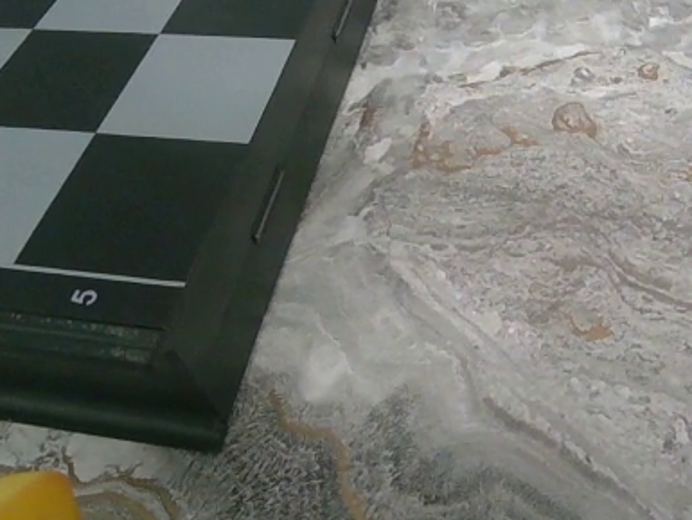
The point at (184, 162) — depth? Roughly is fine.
It's about 7 inches away.
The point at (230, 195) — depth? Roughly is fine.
It's about 6 inches away.
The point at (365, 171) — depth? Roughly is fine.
It's about 8 inches away.
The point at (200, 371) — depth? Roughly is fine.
It's about 6 inches away.
